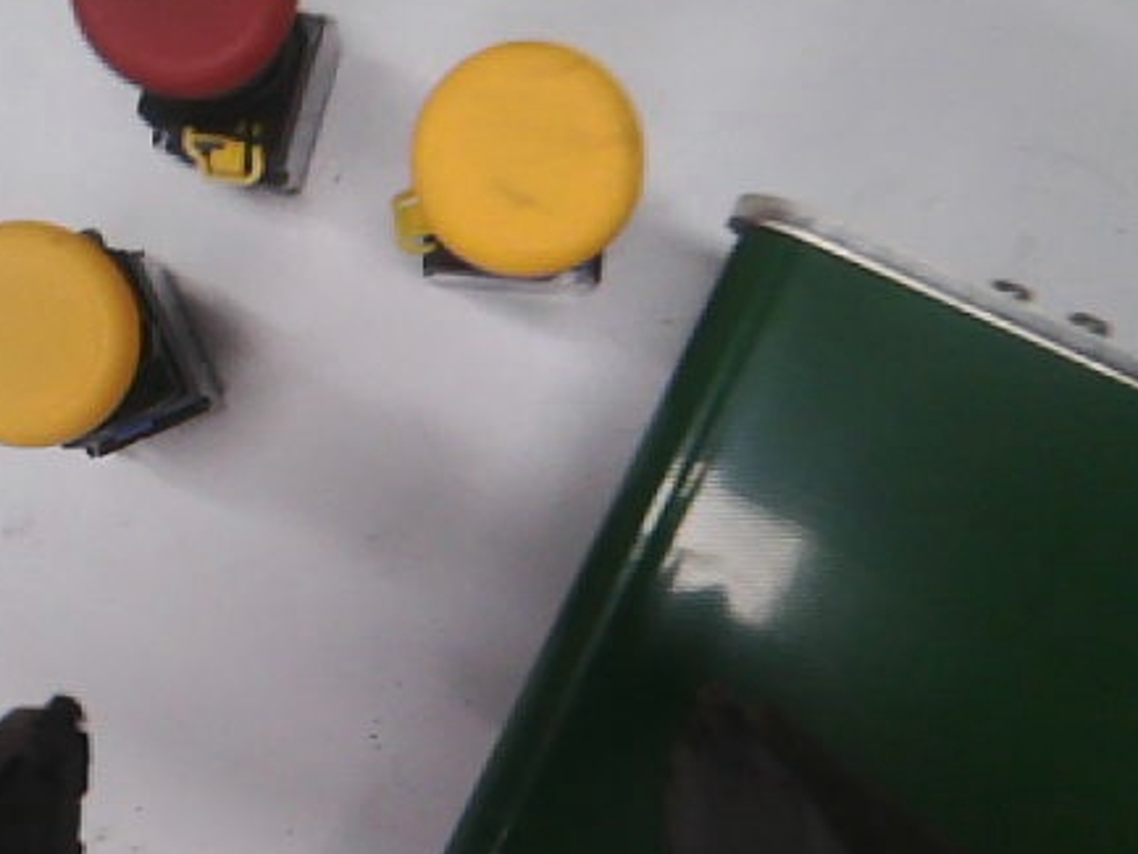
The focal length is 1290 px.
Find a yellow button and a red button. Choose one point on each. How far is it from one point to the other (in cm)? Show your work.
Yellow button: pixel (27, 321), depth ~ 21.6 cm
Red button: pixel (185, 6), depth ~ 21.1 cm
Offset in the image plane ~ 5.8 cm
Depth offset = 21.6 - 21.1 = 0.5 cm
Distance = sqrt(offset in the image plane**2 + depth offset**2) = sqrt(5.8**2 + 0.5**2) = 5.8 cm
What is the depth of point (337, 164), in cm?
28.8
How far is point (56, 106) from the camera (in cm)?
29.1
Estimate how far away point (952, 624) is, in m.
0.211
